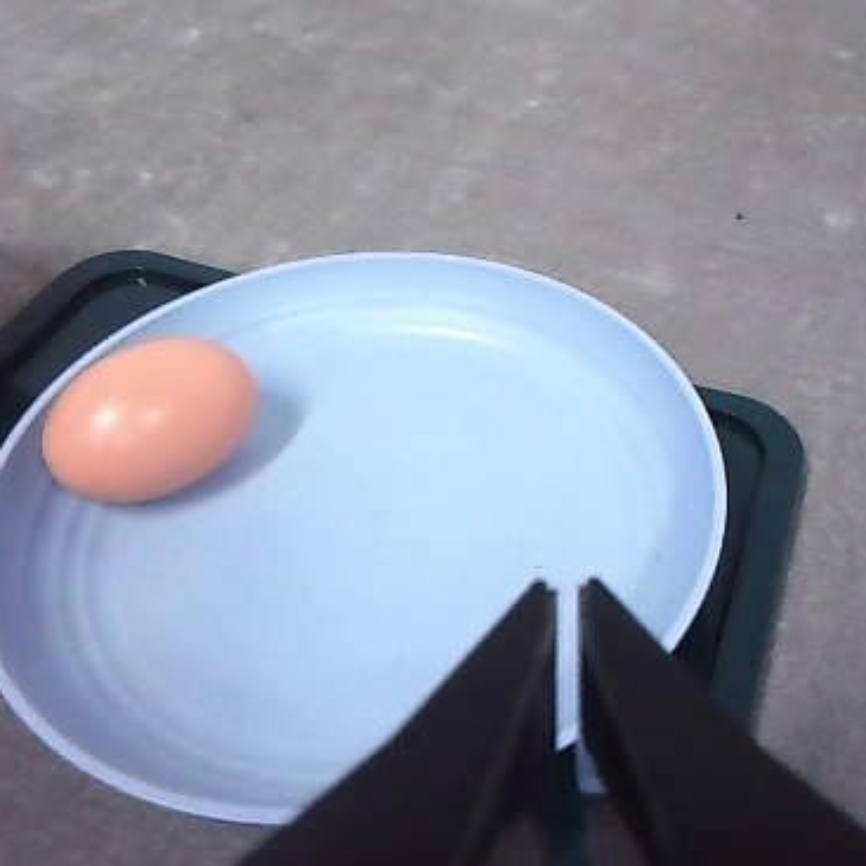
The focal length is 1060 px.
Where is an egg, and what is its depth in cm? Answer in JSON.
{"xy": [156, 411], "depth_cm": 28.9}
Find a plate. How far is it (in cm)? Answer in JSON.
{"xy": [473, 430], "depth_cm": 33.4}
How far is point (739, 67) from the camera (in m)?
0.536
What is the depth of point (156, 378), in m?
0.294
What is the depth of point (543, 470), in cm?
32.3
